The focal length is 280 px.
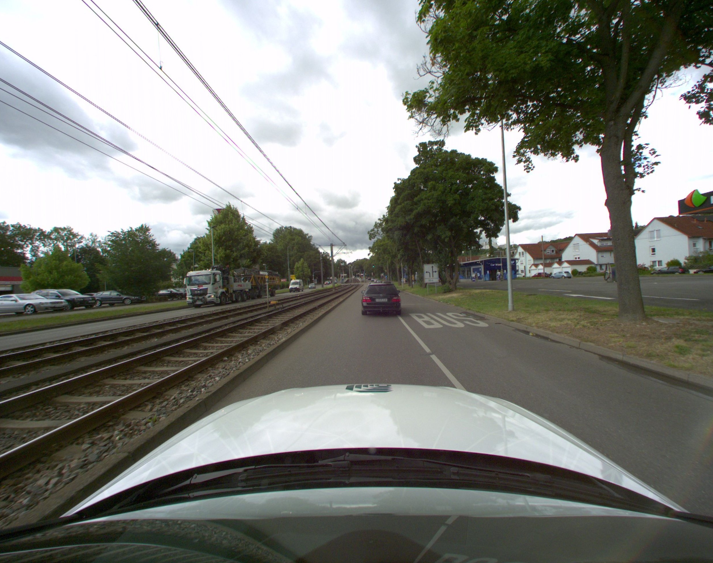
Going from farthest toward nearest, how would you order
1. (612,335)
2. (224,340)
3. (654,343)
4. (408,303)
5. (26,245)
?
(26,245) → (408,303) → (224,340) → (612,335) → (654,343)

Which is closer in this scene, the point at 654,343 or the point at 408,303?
the point at 654,343

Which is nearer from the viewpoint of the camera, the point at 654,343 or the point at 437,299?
the point at 654,343

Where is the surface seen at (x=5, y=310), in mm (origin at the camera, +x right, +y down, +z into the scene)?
(-23524, 1889, 19503)

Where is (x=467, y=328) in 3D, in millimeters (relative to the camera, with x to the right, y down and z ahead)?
(3507, 1453, 8639)

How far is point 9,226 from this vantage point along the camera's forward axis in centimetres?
6597

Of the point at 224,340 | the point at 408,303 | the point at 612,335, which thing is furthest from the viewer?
the point at 408,303

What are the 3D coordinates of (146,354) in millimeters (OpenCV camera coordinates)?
(-4674, 1609, 6407)

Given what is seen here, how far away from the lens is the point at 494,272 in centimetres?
5384

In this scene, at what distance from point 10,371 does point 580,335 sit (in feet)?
37.4

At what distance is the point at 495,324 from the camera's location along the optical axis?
9213 millimetres

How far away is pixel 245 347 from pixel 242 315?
26.8 feet

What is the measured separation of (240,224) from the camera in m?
37.1

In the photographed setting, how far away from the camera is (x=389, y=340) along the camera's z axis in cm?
711

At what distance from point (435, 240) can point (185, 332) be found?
62.8 ft

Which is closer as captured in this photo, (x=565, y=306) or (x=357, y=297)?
(x=565, y=306)

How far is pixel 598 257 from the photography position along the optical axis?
60.1 m

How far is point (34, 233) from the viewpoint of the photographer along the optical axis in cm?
6585

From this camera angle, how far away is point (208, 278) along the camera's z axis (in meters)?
25.4

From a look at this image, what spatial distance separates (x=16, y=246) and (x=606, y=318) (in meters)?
99.7

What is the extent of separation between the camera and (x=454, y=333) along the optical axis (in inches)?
311

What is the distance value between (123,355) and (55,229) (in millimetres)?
100671

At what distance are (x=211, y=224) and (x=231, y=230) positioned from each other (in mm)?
3272
